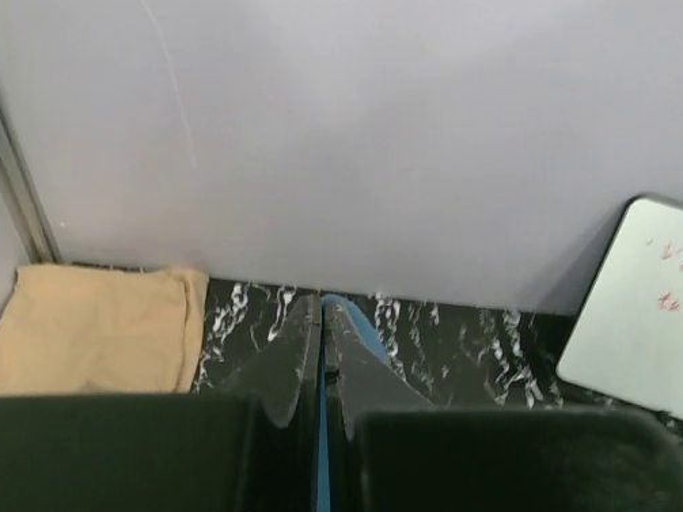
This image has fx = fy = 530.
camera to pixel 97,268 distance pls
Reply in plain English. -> The range from the camera to pixel 97,268 is 82.2 cm.
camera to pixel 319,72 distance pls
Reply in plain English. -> The range from the camera to pixel 319,72 is 57.6 cm.
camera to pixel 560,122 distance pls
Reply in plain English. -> The range from the camera to pixel 560,122 is 62.5 cm.
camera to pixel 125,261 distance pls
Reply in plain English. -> The range from the camera to pixel 125,261 is 82.5 cm.
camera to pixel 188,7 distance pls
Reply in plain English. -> The range from the camera to pixel 188,7 is 52.0 cm.
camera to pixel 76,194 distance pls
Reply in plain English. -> The range from the camera to pixel 76,194 is 71.7 cm.
